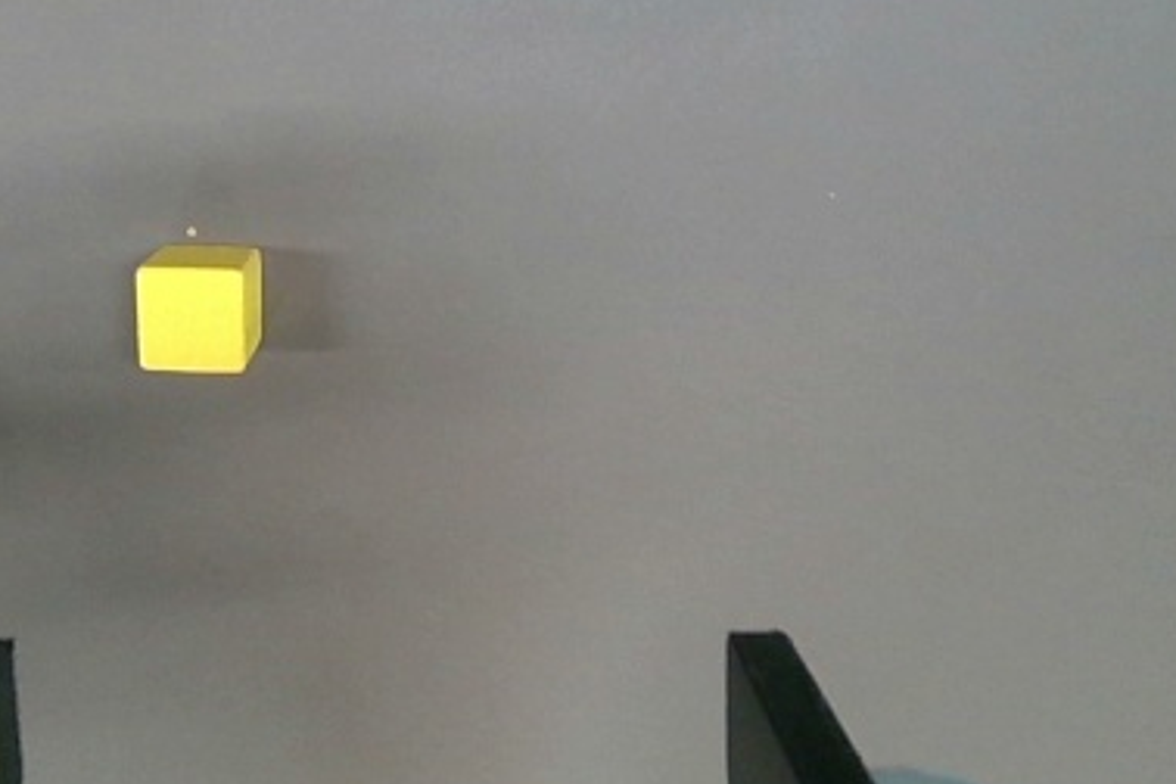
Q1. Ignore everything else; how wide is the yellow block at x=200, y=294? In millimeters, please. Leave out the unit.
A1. 54

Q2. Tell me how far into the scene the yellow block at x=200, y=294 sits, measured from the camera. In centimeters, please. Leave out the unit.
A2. 54.0

